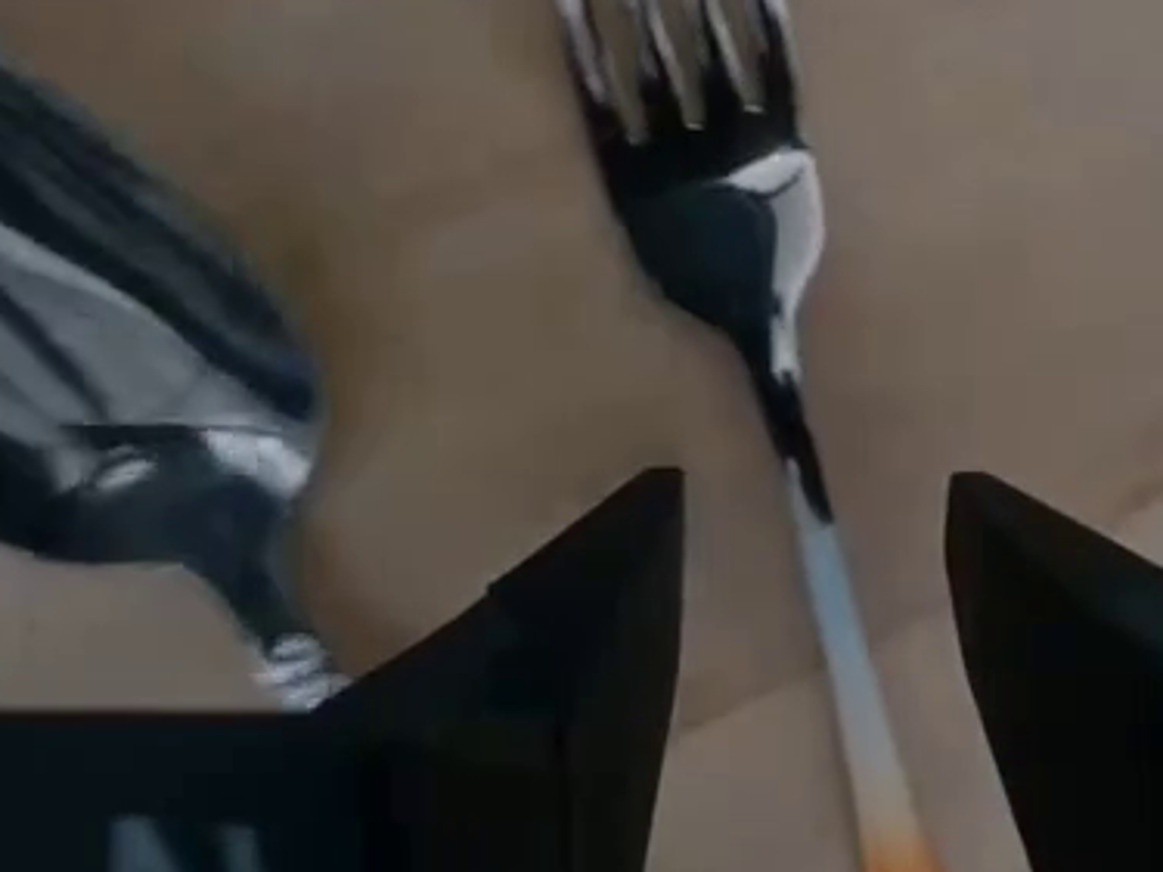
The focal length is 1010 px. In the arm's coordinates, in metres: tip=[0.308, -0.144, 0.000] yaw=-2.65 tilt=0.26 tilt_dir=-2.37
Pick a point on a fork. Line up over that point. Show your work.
Fork: at (727, 246)
Spot straight below the gripper: (801, 487)
Offset right in the image ≈ -0.009 m
Offset up in the image ≈ 0.030 m
Image right, in the arm's axes = (cos(yaw), sin(yaw)) = (cos(-2.65), sin(-2.65)) = (-0.882, -0.472)
Image up, in the arm's axes = (-sin(yaw), cos(yaw)) = (0.472, -0.882)
Move = offset right × image right + offset up × image up = -0.009 × (-0.882, -0.472) + 0.030 × (0.472, -0.882) = (0.022, -0.022) m
New position = tip + move = (0.308, -0.144) + (0.022, -0.022) = (0.330, -0.166) m
Length of the move = √(0.022² + (-0.022)²) = 0.031 m
Already lined up (within 0.02 m)? 0.031 ≥ 0.02, so no
